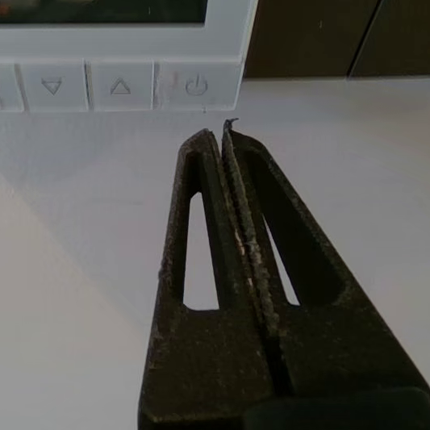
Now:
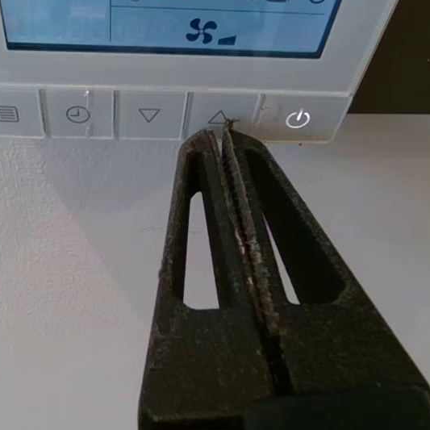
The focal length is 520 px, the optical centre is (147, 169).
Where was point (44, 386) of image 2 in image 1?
[18, 358]
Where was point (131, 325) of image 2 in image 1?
[92, 296]
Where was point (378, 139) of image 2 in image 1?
[302, 105]
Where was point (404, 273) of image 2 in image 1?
[353, 239]
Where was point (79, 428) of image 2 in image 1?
[60, 399]
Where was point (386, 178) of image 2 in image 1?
[317, 144]
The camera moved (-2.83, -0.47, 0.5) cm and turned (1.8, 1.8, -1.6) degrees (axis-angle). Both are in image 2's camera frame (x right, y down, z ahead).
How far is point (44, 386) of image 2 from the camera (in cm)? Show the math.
Same point in image 1: (18, 358)
Lens distortion: small
Corrected for the turn = (18, 358) rotated by (-1.8, -1.8, 1.6) degrees = (-7, 374)
Shift in x = -7 - 44 = -51 px
Pixels from centre = -7 - 147 = -154 px
Depth = (focal length × move right - pixels from centre × move ahead) / shift = (520 × (-2.83) - (-154) × 0.5) / (-51) = (-1471.6 - (-77)) / (-51) = -1394.6 / (-51) = 27.3 cm
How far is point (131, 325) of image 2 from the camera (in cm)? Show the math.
Same point in image 1: (92, 296)
Lens distortion: small
Corrected for the turn = (92, 296) rotated by (-1.8, -1.8, 1.6) degrees = (71, 312)
Shift in x = 71 - 131 = -60 px
Pixels from centre = 71 - 147 = -76 px
Depth = (focal length × move right - pixels from centre × move ahead) / shift = (520 × (-2.83) - (-76) × 0.5) / (-60) = (-1471.6 - (-38)) / (-60) = -1433.6 / (-60) = 23.9 cm
